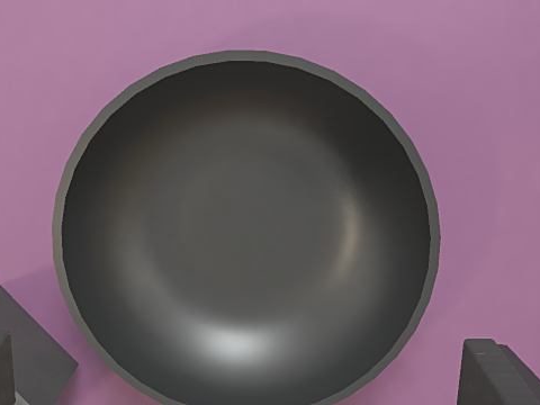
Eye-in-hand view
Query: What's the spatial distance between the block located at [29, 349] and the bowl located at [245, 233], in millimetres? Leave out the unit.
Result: 84
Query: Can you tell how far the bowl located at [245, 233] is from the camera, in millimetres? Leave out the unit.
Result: 240
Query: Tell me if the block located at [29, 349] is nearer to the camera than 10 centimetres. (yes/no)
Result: No.
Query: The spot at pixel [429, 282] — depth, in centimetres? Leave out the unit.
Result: 21.4
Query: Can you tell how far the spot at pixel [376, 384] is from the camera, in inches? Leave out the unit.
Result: 10.1
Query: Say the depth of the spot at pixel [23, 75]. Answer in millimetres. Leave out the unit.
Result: 233
